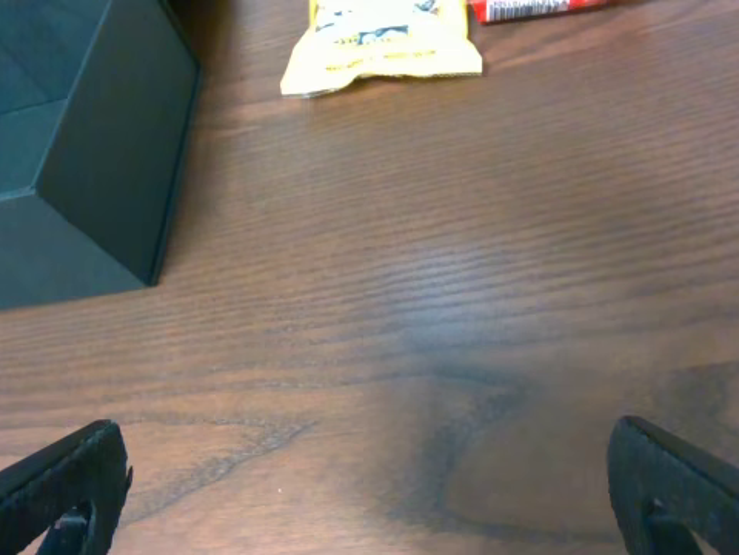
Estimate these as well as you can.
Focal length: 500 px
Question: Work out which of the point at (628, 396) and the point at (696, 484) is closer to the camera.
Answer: point at (696, 484)

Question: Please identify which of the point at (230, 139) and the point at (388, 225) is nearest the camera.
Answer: point at (388, 225)

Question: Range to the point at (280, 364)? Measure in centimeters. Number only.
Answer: 21.4

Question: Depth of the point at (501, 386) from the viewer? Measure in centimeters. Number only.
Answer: 18.9

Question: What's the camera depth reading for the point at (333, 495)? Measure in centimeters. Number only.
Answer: 18.2

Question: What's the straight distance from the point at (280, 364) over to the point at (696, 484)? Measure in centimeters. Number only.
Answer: 16.5

